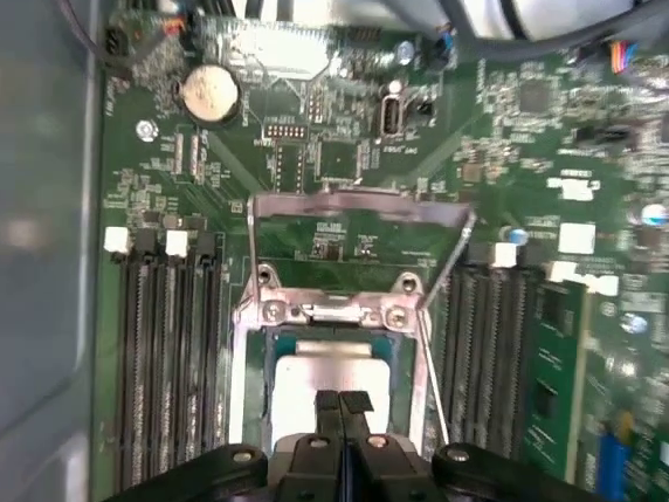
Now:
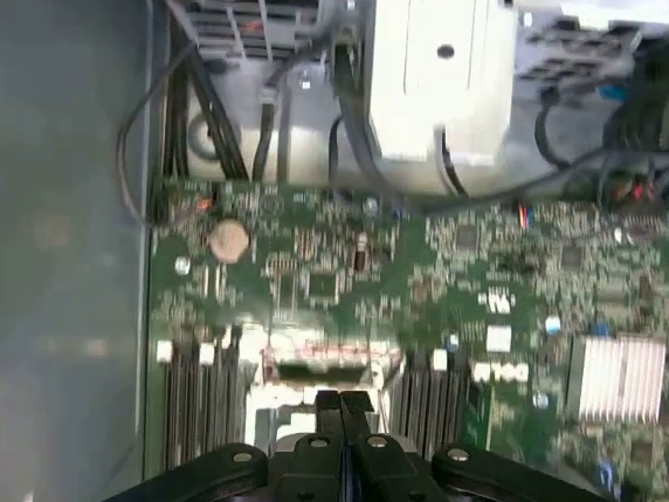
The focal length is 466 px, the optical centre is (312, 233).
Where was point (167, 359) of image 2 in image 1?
[123, 252]
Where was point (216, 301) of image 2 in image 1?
[194, 180]
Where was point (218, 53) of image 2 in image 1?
out of view
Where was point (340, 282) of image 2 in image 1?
[363, 155]
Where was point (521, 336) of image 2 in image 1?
[606, 235]
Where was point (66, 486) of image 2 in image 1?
out of view
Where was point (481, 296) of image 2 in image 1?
[552, 179]
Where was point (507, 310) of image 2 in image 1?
[588, 197]
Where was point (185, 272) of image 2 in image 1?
[150, 139]
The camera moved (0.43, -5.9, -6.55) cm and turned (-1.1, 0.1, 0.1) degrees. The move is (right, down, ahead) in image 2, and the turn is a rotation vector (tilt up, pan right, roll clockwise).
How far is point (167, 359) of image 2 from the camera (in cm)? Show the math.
In image 1: (123, 252)
Lens distortion: small
Corrected for the turn = (123, 252) rotated by (1.1, -0.1, -0.1) degrees = (122, 243)
Disparity in y = 243 - 359 = -116 px
Pixels from centre = 243 - 233 = 10 px
Depth = (focal length × move down - pixels from centre × move ahead) / disparity = (466 × (-5.9) - 10 × (-6.55)) / (-116) = (-2749.4 - (-65.5)) / (-116) = -2683.9 / (-116) = 23.1 cm
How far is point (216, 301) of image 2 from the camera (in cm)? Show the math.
In image 1: (194, 180)
Lens distortion: small
Corrected for the turn = (194, 180) rotated by (1.1, -0.1, -0.1) degrees = (193, 171)
Disparity in y = 171 - 301 = -130 px
Pixels from centre = 171 - 233 = -62 px
Depth = (focal length × move down - pixels from centre × move ahead) / disparity = (466 × (-5.9) - (-62) × (-6.55)) / (-130) = (-2749.4 - 406.1) / (-130) = -3155.5 / (-130) = 24.3 cm
